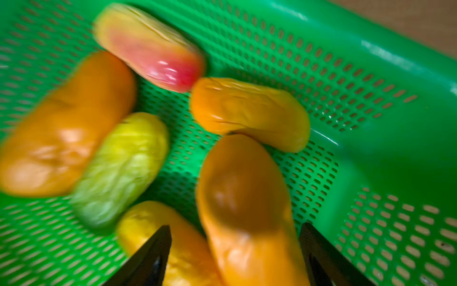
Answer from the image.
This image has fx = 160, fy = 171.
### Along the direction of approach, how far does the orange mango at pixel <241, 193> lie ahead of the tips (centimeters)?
2.3 cm

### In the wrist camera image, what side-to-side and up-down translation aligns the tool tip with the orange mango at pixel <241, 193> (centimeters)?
0.7 cm right, 0.8 cm up

